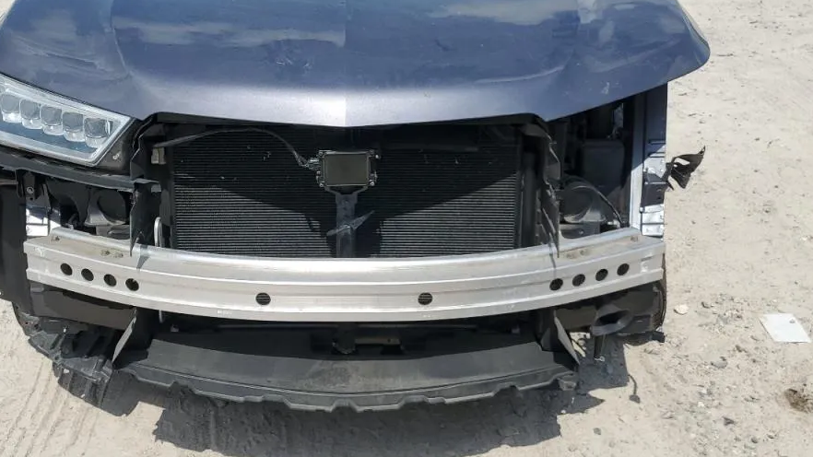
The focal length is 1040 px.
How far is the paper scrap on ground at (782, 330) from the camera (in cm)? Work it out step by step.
Endpoints: (761, 316), (810, 341)
True span ≈ 20.0 cm
Apparent span = √((810 - 761)² + (341 - 316)²) = 55 px
Depth = focal length × true span / apparent span = 1040 × 20.0 / 55 = 378.2 cm
